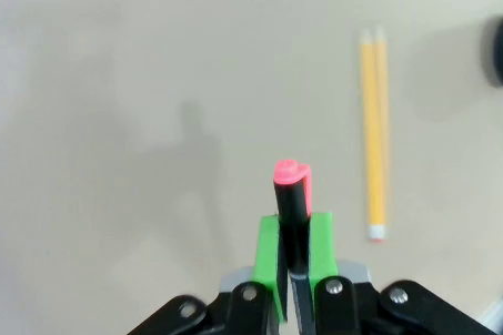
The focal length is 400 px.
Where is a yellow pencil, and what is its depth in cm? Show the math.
Location: (366, 49)
Edges: (367, 33), (378, 239)
Apparent span = √((378 - 367)² + (239 - 33)²) = 206 px
Real span ≈ 17.6 cm
Distance = focal length × real span / apparent span = 400 × 17.6 / 206 = 34.2 cm
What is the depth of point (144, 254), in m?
0.251
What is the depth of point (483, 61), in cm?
38.3
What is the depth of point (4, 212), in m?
0.204
